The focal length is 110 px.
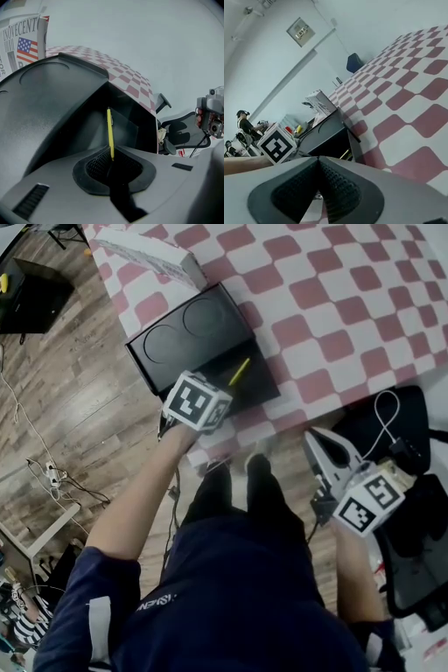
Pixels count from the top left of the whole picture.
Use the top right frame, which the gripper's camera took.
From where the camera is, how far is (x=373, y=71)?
0.68 meters

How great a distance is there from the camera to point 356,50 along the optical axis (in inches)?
81.54

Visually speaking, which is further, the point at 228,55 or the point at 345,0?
the point at 228,55

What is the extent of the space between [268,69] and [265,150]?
290.9cm

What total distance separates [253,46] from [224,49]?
0.85m

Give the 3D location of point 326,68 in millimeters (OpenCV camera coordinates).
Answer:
(-222, -1046, 2516)

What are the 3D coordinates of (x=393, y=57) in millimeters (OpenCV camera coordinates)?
(359, -322, 611)

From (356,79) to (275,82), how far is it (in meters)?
2.50

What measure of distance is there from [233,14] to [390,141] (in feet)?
10.78

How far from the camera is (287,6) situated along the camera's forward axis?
5.770ft

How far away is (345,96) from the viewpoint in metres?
0.70

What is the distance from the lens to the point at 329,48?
2305 mm

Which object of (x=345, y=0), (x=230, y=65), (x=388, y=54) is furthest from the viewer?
(x=230, y=65)

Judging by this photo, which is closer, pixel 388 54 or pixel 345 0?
pixel 388 54

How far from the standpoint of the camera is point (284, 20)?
190.8cm

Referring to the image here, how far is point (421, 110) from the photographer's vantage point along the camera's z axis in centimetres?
25.3

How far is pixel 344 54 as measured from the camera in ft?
7.79

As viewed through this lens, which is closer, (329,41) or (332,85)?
(329,41)

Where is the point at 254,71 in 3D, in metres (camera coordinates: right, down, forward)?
(-2.142, -1.051, 2.348)

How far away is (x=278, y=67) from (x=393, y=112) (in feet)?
9.26

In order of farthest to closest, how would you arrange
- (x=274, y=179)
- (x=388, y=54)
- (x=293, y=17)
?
(x=293, y=17) > (x=388, y=54) > (x=274, y=179)

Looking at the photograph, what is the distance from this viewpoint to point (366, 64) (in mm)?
921

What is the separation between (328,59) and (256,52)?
186.3 cm
